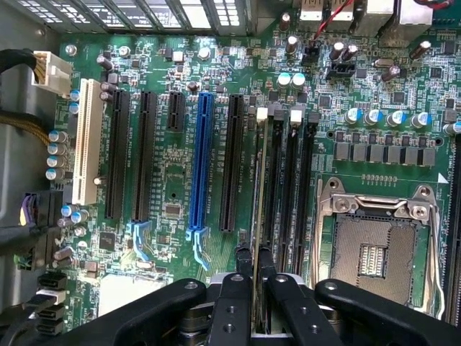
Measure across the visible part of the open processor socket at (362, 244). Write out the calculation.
Real span ≈ 7.6 cm
Endpoints: (312, 241), (438, 251)
Span in pixels = √((438 − 312)² + (251 − 241)²) = 126 px
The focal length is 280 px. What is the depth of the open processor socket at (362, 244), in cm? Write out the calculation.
Depth = focal length × real span / span in pixels = 280 × 7.6 / 126 = 16.9 cm
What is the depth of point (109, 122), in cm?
20.3
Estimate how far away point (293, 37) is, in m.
0.176
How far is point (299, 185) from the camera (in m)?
0.185
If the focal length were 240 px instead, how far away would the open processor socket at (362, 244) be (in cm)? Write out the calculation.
Depth = focal length × real span / span in pixels = 240 × 7.6 / 126 = 14.5 cm
